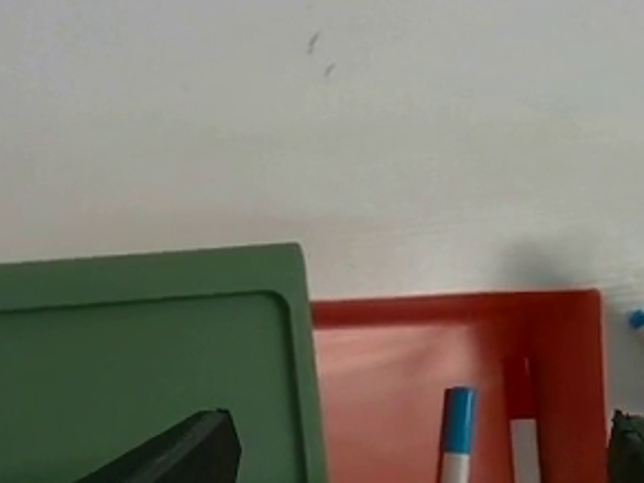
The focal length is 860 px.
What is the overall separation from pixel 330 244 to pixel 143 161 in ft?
0.338

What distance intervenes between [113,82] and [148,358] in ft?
0.889

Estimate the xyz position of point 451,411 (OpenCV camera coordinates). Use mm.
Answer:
(58, 77, 380)

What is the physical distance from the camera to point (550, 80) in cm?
50.9

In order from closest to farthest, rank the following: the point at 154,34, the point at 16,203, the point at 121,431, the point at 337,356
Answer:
the point at 121,431, the point at 337,356, the point at 16,203, the point at 154,34

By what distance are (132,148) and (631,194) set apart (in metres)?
0.283

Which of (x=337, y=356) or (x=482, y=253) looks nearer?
(x=337, y=356)

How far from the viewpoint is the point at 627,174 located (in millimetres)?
505

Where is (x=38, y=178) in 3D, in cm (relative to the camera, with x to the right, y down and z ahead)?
(-13.7, -2.9, 45.0)

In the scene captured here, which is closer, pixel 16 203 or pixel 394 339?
pixel 394 339

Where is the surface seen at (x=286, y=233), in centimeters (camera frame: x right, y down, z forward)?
(-1.7, -0.3, 46.4)

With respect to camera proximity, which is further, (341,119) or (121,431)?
(341,119)

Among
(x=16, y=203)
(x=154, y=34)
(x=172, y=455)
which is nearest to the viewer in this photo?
(x=172, y=455)

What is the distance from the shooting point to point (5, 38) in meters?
0.462

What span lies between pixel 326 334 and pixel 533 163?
18.9 centimetres

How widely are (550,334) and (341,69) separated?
19.7cm

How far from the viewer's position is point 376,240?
1.545 ft

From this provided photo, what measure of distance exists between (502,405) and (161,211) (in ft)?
0.648

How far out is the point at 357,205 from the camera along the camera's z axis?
0.474 metres

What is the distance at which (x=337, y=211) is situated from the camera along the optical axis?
0.471 m

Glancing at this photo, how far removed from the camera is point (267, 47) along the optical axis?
48.4cm

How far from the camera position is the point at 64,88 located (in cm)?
46.2

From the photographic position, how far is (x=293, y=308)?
232mm
